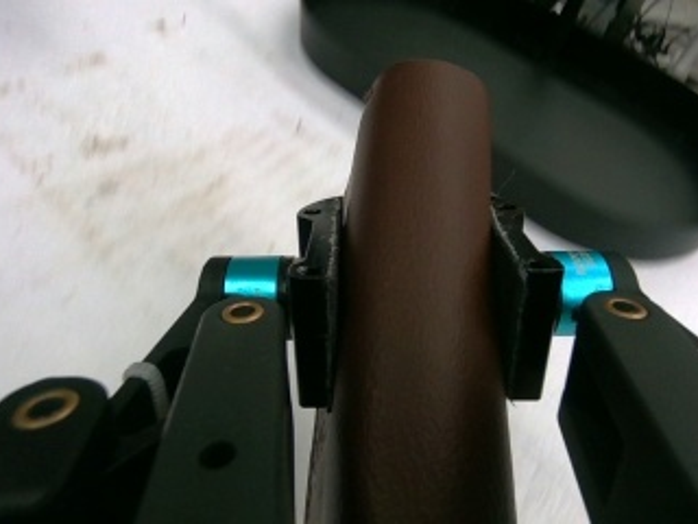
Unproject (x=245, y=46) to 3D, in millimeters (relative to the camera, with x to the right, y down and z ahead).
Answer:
(-66, -138, 305)

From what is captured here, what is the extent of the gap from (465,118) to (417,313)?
2.15 inches

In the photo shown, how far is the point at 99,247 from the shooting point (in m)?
0.207

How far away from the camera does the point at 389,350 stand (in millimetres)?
82

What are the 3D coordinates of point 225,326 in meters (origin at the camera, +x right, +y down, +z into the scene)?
(-0.019, 0.010, 0.073)

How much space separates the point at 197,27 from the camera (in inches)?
12.29

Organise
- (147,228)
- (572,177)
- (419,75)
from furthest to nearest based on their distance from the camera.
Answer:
(572,177) → (147,228) → (419,75)

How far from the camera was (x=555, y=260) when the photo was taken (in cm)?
8.2

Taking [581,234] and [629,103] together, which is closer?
[581,234]

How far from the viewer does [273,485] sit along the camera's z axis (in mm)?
47

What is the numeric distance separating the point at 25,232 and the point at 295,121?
0.141 m

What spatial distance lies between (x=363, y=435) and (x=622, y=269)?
0.058 meters

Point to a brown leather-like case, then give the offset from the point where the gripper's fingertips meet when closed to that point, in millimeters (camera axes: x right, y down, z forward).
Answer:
(419,271), offset (0, -5, -23)

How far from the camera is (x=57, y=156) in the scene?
0.768 ft

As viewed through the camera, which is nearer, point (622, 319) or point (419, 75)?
point (622, 319)

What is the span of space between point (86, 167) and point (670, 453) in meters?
0.253

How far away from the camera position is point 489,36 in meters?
0.345

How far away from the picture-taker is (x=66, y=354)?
17.8 cm
